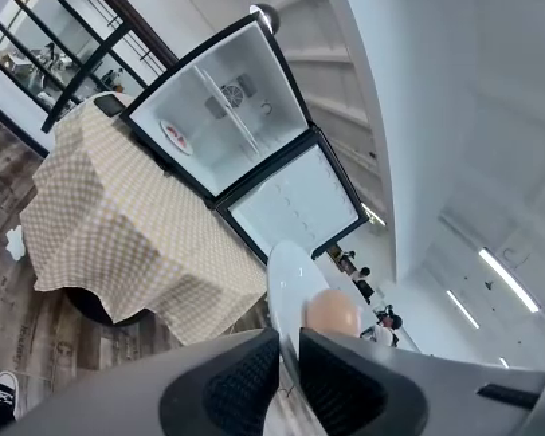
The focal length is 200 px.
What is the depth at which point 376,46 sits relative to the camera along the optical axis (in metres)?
1.233

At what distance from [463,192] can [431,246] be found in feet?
6.496

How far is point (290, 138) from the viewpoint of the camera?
0.678 metres

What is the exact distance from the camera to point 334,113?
4.362m

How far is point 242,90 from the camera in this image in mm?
701

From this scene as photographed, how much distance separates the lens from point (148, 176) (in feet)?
1.641

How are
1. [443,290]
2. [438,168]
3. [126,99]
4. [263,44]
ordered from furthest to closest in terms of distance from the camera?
[443,290] → [438,168] → [126,99] → [263,44]

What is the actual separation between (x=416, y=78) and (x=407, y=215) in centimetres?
222.9

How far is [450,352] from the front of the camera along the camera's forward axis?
10.598 feet

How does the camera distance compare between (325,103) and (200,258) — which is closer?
(200,258)

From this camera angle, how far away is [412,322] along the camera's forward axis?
410.2 cm

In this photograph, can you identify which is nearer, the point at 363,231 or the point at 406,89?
the point at 406,89

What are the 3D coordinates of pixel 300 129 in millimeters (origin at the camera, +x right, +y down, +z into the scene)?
(94, -316, 683)

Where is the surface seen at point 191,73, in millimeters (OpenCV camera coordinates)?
(-233, -408, 488)

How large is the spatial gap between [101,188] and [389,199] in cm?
319.5

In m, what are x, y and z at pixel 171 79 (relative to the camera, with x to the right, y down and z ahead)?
(-0.268, -0.360, 0.447)

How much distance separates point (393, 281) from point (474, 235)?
2579 mm

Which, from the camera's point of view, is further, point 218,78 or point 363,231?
point 363,231

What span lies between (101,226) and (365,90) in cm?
212.0

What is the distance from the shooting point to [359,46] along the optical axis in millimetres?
1255

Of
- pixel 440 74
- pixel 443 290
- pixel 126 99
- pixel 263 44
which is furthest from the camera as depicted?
pixel 443 290

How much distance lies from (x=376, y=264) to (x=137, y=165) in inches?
227.61

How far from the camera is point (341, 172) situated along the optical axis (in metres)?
0.707
